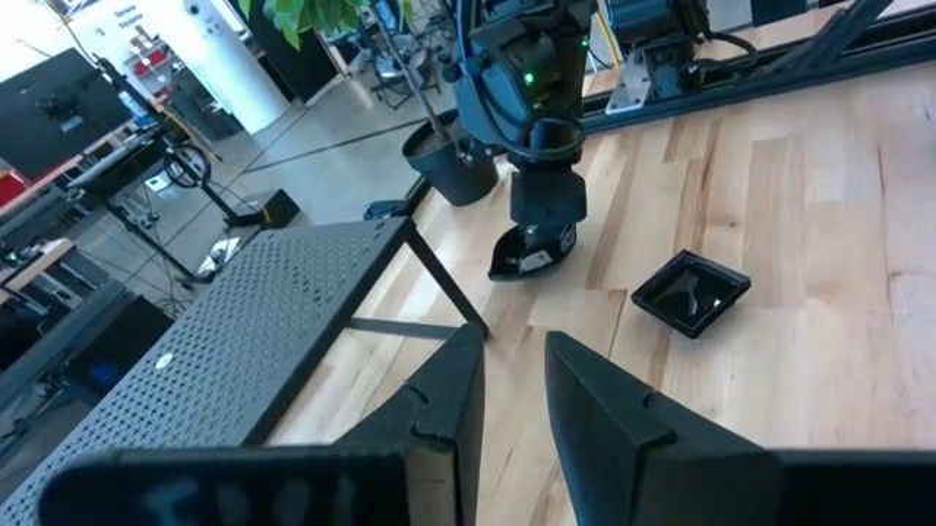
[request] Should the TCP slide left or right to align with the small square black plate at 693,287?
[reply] right
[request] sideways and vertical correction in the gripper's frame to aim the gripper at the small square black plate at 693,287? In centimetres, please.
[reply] right: 16.2 and down: 8.5
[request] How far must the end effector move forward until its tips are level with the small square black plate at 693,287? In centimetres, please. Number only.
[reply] 24.4
